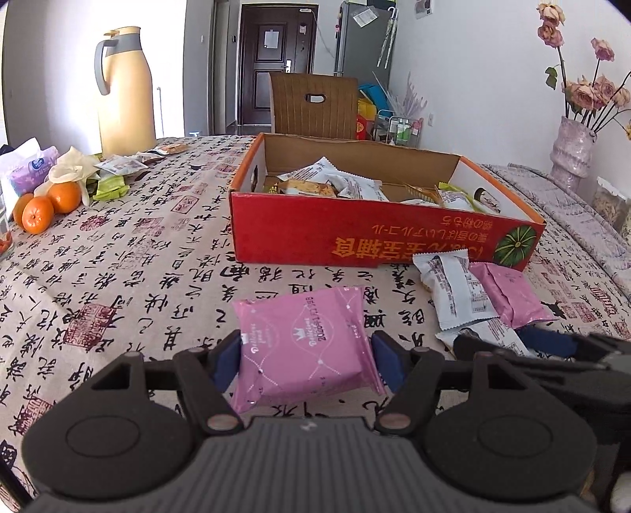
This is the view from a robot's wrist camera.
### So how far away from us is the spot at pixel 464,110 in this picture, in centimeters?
131.4

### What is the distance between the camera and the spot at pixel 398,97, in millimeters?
2342

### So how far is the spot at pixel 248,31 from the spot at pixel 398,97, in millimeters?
2980

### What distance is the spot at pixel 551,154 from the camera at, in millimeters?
609

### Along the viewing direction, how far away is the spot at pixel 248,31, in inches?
137.3

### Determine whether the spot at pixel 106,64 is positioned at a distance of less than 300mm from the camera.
No

